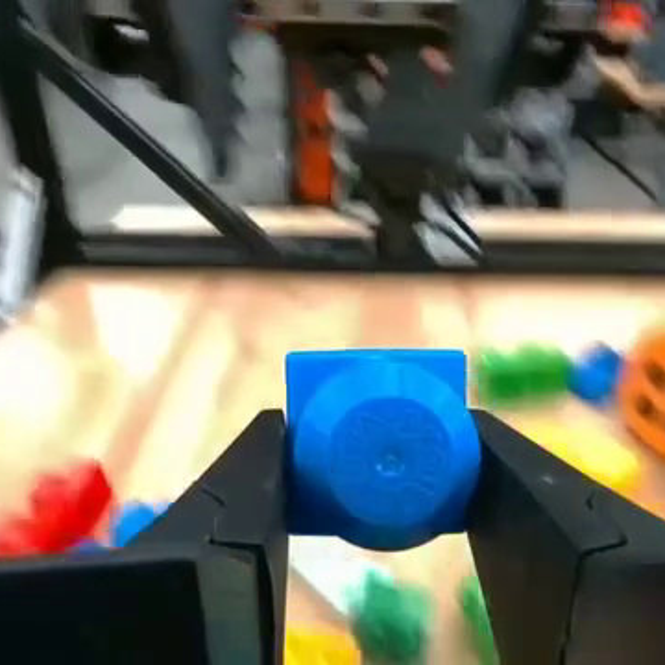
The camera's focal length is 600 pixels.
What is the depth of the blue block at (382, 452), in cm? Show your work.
True span ≈ 2.9 cm
Edge pixels: (382, 350), (382, 549)
Apparent span = 549 - 350 = 199 px
Distance from the camera = focal length * true span / apparent span = 600 * 2.9 / 199 = 8.7 cm
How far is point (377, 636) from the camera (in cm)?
26.0
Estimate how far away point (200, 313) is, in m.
0.56
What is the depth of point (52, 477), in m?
0.33
